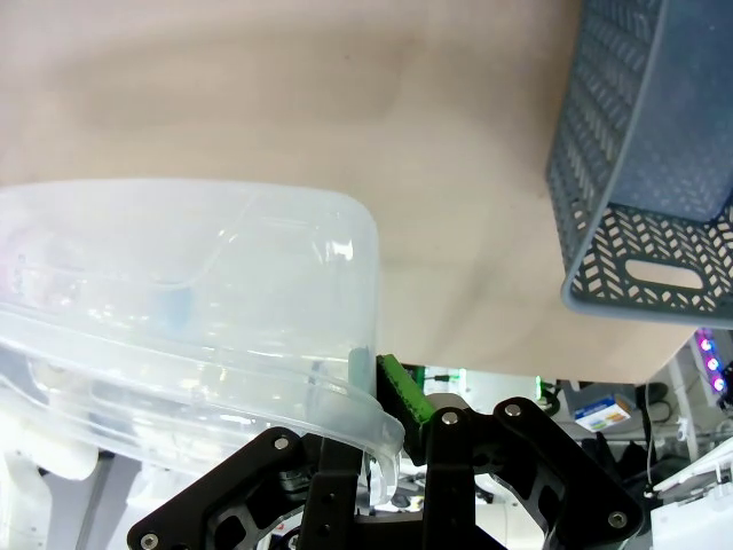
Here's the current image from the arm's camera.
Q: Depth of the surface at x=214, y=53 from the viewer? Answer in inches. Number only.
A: 10.5
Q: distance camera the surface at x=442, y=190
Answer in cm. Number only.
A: 33.9
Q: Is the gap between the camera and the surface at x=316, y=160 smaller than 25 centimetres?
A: nope
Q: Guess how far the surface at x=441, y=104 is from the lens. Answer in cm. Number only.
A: 28.3
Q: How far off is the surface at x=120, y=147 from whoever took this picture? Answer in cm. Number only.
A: 33.7
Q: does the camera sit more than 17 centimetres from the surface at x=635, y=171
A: yep
